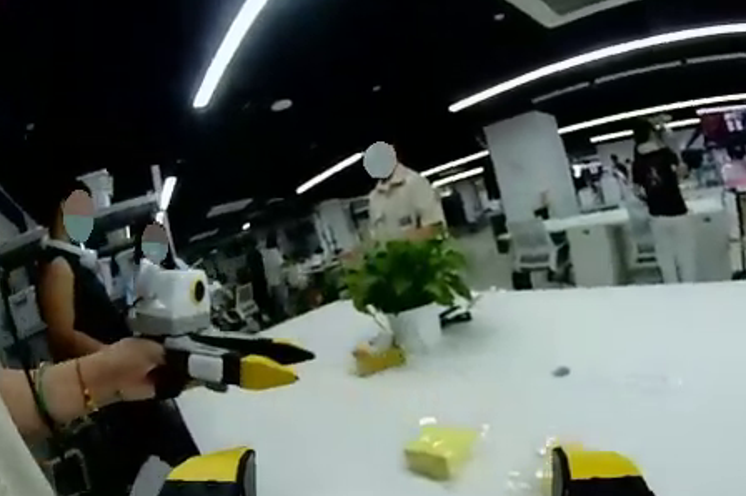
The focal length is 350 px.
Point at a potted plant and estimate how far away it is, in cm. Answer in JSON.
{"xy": [402, 280], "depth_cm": 89.9}
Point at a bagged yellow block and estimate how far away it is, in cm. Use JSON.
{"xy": [438, 453], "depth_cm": 46.2}
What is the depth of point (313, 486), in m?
0.505
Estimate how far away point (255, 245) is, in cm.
562.6
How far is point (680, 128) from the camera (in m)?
4.064
